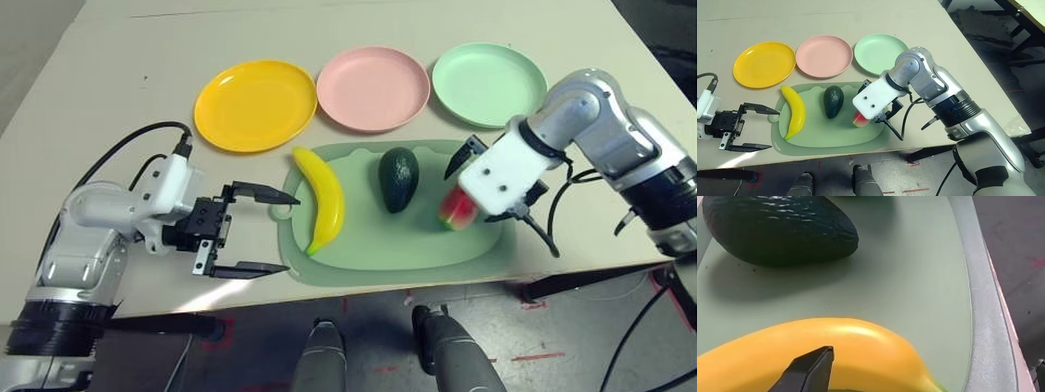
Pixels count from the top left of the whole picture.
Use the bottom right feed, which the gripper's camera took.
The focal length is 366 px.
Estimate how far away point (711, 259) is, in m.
0.26
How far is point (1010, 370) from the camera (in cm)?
19.7
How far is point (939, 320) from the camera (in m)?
0.22
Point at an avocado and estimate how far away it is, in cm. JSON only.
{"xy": [780, 216], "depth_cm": 21.8}
